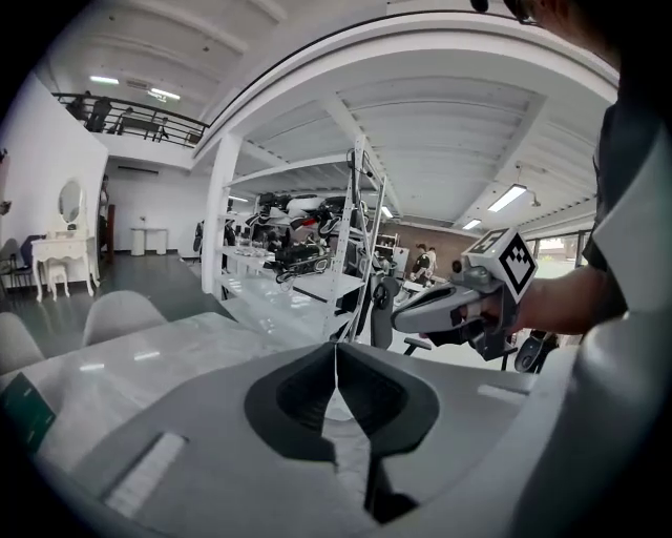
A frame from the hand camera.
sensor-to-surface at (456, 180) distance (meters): 2.37
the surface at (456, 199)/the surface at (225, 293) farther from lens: surface at (456, 199)
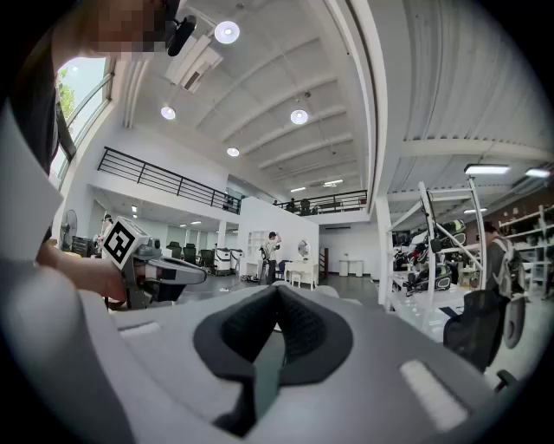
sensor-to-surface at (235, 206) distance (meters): 6.78
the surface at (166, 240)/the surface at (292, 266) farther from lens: surface at (166, 240)
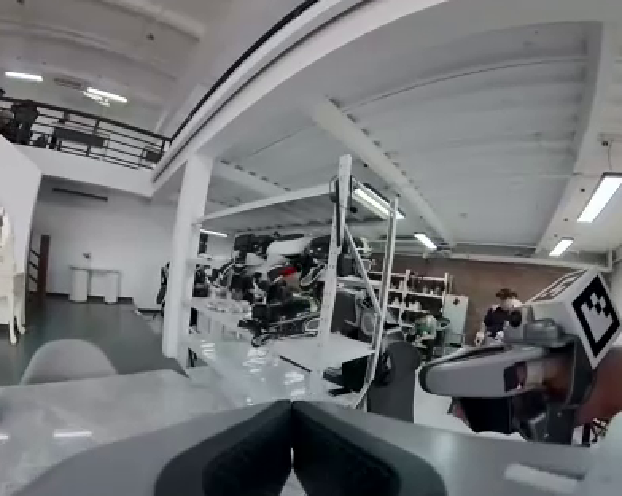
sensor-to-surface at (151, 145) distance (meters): 4.44
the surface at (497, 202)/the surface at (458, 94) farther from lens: surface at (497, 202)
